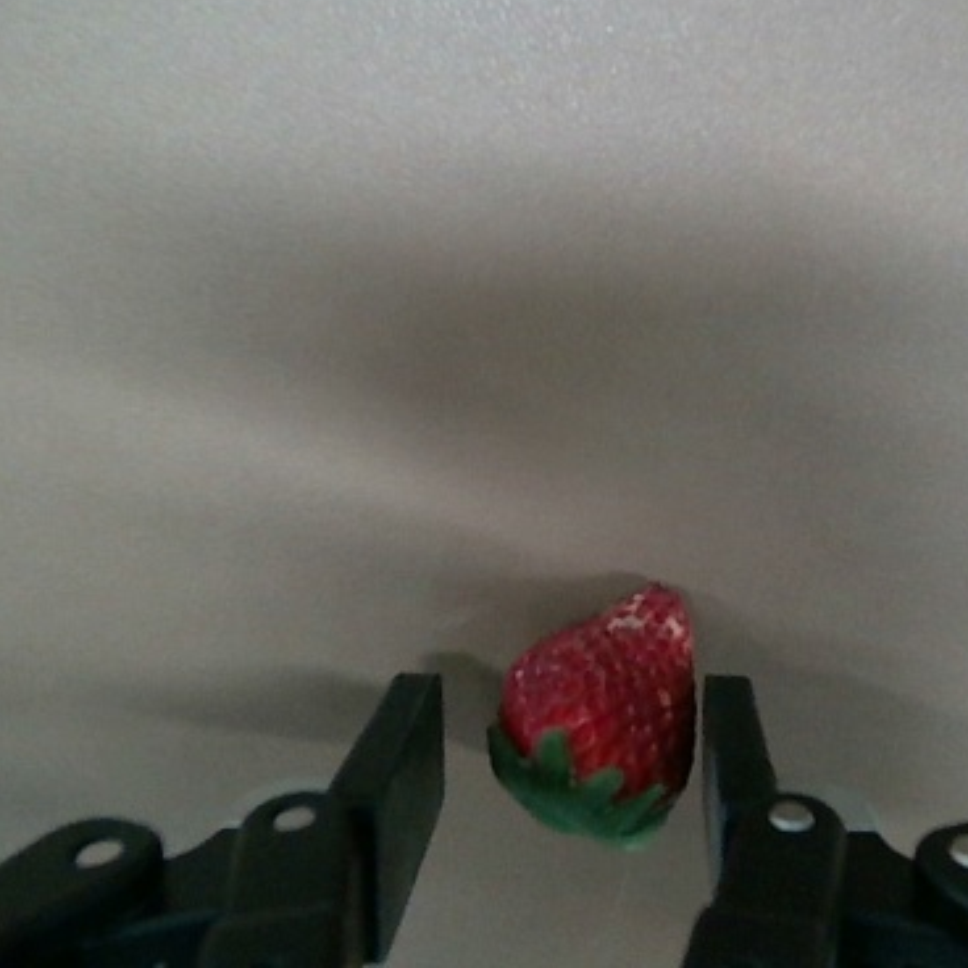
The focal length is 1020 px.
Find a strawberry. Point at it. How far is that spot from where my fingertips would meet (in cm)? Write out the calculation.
Where the fingertips would meet: pixel (570, 733), depth ≈ 16.4 cm
Strawberry: pixel (603, 727), depth ≈ 14.0 cm
Ahead = object depth − fingertip depth = 14.0 − 16.4 = -2.4 cm
Right of the fingertips ≈ 0.6 cm
Down from the fingertips ≈ -1.0 cm
Total distance = √(ahead² + right² + down²) = √((-2.4)² + 0.6² + (-1.0)²) = 2.7 cm
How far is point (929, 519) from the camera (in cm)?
16.3
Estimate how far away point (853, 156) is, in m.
0.149
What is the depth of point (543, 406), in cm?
15.4
